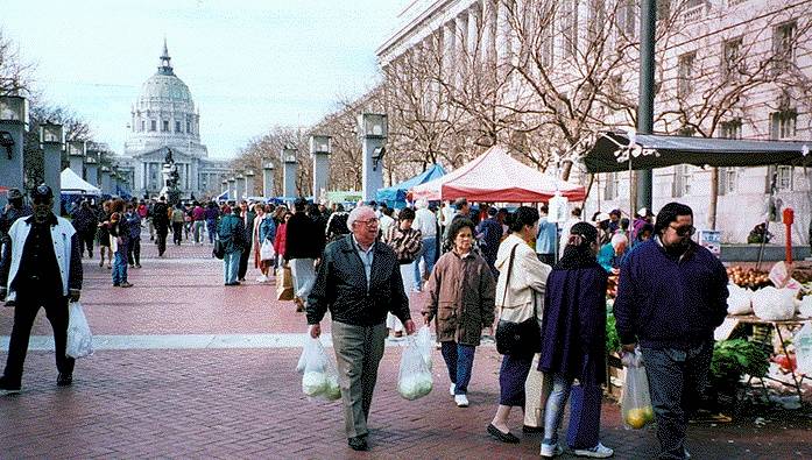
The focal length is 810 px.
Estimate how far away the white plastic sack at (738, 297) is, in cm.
727.0
